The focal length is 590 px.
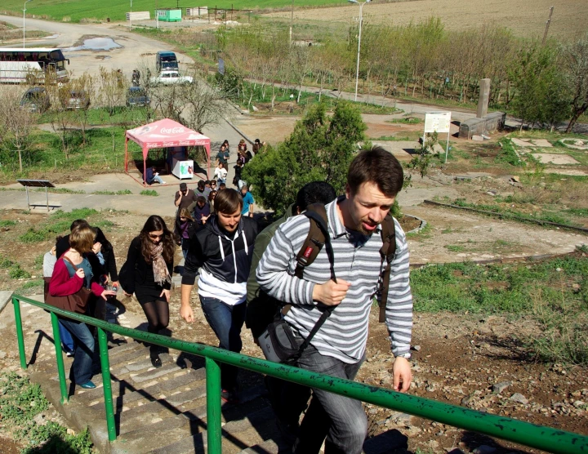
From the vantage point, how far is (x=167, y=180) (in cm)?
2017

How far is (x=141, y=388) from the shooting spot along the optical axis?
500 cm

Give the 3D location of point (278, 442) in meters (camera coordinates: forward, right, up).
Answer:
(3.62, -0.09, -1.32)

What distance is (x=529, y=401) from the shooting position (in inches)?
197

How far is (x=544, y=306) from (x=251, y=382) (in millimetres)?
4066

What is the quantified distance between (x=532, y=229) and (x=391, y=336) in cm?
1209

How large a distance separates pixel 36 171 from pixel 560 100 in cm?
2499

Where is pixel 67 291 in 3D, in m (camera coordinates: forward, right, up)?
(4.93, -1.88, -0.54)

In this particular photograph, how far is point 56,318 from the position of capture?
4703 mm

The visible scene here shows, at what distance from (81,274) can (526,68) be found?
31636 mm

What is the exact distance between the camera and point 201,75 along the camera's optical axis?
28172 mm

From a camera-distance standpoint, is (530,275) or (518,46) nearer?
(530,275)

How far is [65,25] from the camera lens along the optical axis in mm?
71625

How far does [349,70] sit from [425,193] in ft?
89.7

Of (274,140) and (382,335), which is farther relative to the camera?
(274,140)

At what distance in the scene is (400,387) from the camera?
9.31 ft

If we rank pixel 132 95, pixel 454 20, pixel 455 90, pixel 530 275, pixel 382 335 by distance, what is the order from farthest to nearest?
pixel 454 20 → pixel 455 90 → pixel 132 95 → pixel 530 275 → pixel 382 335

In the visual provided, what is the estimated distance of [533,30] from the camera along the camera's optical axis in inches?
2611

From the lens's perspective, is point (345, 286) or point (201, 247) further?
point (201, 247)

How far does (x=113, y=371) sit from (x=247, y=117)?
29.0 m

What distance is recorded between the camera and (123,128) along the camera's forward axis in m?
28.2

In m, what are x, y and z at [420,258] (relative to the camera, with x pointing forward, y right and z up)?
(11.55, 2.47, -0.61)

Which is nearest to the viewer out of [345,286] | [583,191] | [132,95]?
[345,286]
